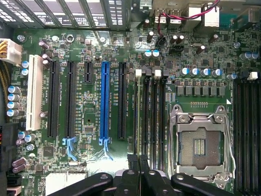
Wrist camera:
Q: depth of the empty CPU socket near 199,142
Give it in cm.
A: 19.5
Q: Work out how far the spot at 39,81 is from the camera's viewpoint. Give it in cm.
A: 18.7
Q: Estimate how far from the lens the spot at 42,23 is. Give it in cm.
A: 18.6
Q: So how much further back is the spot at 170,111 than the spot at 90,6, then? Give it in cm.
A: 4.3
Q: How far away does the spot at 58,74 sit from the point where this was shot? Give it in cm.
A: 19.4
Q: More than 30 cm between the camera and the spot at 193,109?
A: no
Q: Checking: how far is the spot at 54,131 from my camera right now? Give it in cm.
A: 18.9
